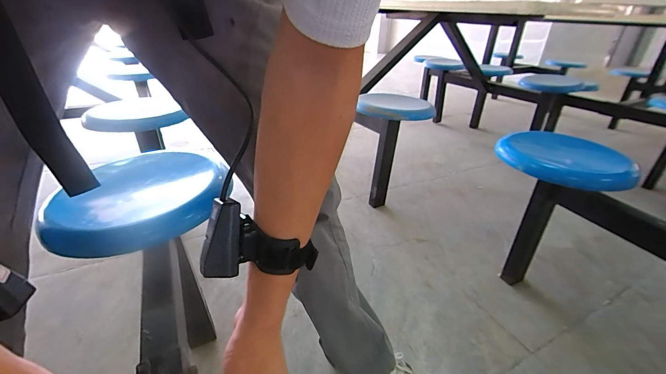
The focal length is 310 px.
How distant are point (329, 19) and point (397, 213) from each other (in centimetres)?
114.1

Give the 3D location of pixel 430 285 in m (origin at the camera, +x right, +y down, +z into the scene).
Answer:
(0.293, 0.298, 0.948)

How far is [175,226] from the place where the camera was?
0.50m

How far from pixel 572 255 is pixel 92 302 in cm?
156.7

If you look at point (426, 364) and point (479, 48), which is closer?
point (426, 364)

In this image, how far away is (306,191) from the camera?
26.2cm

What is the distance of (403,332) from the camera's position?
80.3 centimetres

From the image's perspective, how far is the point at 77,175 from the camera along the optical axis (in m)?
0.34

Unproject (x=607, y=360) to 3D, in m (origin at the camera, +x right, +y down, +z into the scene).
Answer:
(0.676, 0.427, 0.773)

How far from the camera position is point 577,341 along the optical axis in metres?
0.82

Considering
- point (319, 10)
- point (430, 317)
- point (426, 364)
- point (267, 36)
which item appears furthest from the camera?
point (430, 317)

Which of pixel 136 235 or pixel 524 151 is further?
pixel 524 151

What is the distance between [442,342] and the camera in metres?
0.78

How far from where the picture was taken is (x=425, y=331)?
809mm

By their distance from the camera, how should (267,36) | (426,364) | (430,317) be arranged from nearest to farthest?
1. (267,36)
2. (426,364)
3. (430,317)

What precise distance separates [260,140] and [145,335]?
286mm

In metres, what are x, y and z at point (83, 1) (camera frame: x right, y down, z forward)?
(-0.253, -0.189, 0.318)

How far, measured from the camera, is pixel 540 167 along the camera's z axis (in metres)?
0.72

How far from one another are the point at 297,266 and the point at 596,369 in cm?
88.3

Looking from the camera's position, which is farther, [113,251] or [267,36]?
[113,251]

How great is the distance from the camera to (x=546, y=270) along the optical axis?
1.07 meters

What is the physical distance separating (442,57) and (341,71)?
2.34 metres

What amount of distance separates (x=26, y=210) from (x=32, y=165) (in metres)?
0.07
